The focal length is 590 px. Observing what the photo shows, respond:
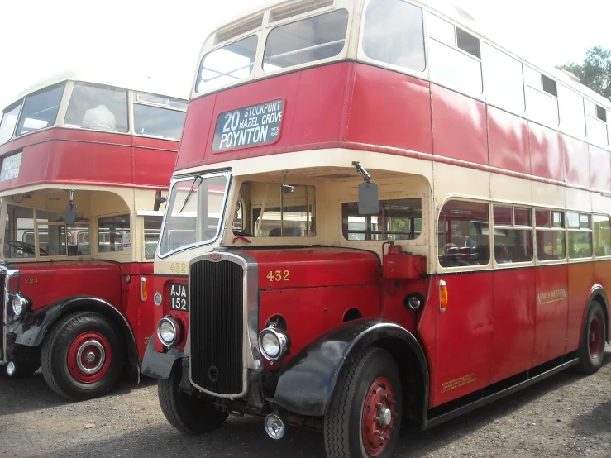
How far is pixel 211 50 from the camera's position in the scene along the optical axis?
6078 mm

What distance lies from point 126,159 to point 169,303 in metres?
3.33

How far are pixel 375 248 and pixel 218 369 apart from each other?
1.86 metres

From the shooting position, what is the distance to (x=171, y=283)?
17.3ft

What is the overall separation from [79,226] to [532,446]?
640 cm

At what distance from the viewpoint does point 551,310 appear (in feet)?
22.9

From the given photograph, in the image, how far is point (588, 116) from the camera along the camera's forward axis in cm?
865

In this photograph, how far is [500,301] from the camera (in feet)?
19.8

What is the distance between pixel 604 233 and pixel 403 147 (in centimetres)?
520

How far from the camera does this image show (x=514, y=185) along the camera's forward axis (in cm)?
643

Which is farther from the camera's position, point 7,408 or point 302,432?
point 7,408

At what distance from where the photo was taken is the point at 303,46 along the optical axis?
5.18 metres

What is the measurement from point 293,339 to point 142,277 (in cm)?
375

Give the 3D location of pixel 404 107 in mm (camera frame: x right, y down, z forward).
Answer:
(842, -1035, 5039)

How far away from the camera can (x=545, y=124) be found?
23.9 feet

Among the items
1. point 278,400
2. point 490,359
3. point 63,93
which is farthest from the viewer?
point 63,93

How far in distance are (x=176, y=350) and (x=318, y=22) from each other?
3.03 meters

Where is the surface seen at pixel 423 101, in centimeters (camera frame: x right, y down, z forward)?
(104, -113, 523)

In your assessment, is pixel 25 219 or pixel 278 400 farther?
pixel 25 219

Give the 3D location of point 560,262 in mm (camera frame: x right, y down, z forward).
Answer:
(3109, 409, 7250)

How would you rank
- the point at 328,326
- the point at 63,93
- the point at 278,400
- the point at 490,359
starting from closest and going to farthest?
the point at 278,400 < the point at 328,326 < the point at 490,359 < the point at 63,93

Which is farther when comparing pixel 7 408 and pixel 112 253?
pixel 112 253

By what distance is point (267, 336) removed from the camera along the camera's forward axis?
4.25m
